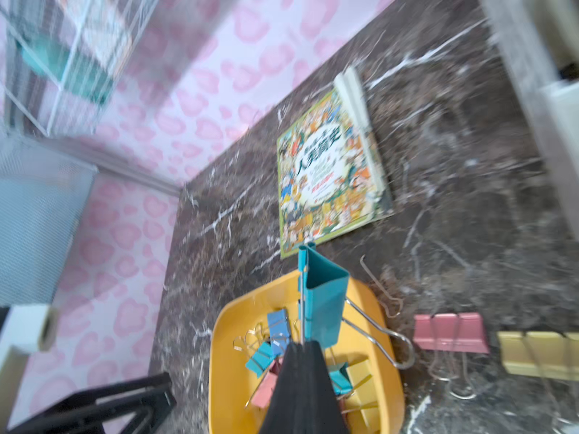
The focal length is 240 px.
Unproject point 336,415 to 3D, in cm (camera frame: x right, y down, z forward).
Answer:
(1.2, 4.7, 6.1)

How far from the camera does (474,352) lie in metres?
0.190

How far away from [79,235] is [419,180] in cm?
79.4

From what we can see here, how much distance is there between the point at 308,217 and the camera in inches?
14.42

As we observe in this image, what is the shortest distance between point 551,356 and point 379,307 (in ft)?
0.416

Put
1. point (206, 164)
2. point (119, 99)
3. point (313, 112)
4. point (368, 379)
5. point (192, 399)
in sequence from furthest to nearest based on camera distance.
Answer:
point (206, 164) → point (119, 99) → point (192, 399) → point (313, 112) → point (368, 379)

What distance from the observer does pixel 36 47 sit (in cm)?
35.0

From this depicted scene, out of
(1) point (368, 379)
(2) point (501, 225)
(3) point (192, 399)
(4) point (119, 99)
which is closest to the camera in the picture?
(2) point (501, 225)

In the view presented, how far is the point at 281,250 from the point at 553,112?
0.323 metres

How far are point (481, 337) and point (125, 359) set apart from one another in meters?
0.772

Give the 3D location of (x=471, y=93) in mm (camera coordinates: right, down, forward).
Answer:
(193, -122, 251)

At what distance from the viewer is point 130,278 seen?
0.700 metres

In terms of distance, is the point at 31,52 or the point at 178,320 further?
the point at 178,320

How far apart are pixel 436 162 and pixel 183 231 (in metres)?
0.655

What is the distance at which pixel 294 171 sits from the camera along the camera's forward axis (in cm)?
42.1

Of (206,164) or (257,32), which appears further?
(206,164)

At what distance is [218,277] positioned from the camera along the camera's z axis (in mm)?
509

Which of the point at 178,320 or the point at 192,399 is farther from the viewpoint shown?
the point at 178,320

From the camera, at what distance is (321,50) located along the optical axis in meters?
0.466

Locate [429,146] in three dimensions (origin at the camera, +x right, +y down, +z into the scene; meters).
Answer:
(0.157, -0.074, 0.267)

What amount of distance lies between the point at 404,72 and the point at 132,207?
2.557 ft

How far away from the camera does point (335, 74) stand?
41.9 centimetres

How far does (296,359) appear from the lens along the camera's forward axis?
8.2 cm
